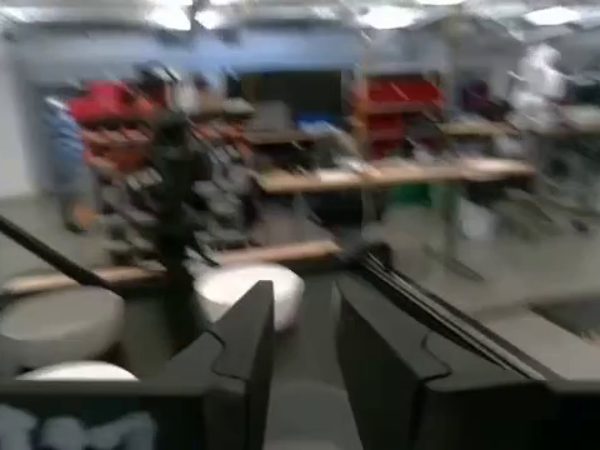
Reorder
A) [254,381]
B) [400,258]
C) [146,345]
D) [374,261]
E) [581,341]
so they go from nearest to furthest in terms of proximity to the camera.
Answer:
[254,381] → [146,345] → [374,261] → [581,341] → [400,258]

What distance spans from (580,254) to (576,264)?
281 mm

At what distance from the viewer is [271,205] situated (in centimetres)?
400.7

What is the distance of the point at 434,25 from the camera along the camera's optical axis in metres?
4.559

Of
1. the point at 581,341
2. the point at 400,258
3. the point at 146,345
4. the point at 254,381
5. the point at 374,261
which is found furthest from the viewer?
the point at 400,258

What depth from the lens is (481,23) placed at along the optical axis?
454.8 centimetres

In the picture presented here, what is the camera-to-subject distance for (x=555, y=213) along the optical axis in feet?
14.596

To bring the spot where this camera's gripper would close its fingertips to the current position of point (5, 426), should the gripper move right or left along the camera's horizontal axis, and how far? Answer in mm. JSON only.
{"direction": "left", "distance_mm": 26}

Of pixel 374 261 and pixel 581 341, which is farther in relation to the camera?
pixel 581 341

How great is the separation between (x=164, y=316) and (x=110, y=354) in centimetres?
12.2

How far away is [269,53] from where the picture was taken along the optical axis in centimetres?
451.2

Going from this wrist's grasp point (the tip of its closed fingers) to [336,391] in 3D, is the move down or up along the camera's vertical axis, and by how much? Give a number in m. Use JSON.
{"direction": "down", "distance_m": 0.179}

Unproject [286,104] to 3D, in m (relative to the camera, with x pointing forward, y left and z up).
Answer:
(4.163, 0.147, 1.241)

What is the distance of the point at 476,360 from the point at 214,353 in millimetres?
42

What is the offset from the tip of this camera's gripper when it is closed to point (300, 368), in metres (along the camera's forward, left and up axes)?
(0.425, 0.001, -0.170)

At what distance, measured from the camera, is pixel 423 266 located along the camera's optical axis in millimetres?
3724

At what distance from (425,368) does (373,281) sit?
0.759 metres

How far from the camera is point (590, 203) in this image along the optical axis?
448.1 cm

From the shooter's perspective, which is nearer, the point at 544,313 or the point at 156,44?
the point at 544,313

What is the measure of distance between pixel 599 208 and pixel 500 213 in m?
1.225

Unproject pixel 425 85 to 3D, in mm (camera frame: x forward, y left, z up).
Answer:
(4085, -1218, 1368)

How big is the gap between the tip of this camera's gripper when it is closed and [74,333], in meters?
0.520

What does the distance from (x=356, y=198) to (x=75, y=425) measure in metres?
3.401

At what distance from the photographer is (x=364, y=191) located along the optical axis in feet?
11.065

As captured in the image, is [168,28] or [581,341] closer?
[581,341]

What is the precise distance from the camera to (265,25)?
443.5 cm

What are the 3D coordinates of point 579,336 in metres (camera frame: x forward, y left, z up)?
(2.594, -1.685, -0.680)
